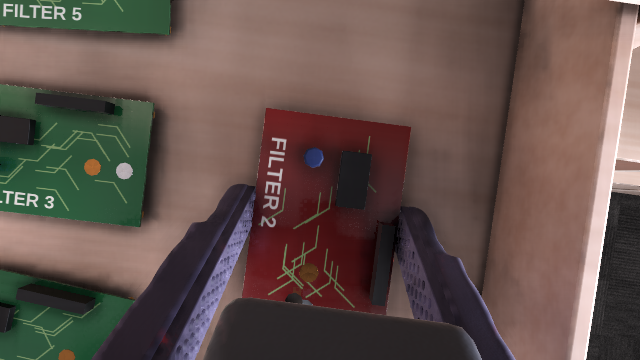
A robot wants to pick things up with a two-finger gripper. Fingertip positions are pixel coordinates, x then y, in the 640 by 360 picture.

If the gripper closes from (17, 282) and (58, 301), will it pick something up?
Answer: No

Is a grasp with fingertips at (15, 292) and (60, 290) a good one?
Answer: No

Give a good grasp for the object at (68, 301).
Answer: [[53, 326], [67, 267]]

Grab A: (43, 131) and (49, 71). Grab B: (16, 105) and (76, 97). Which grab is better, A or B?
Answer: A

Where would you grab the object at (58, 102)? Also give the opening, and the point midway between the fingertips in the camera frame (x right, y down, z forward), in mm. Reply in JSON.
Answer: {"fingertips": [[77, 135], [80, 75]], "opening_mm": 28, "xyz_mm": [-113, -35, 185]}

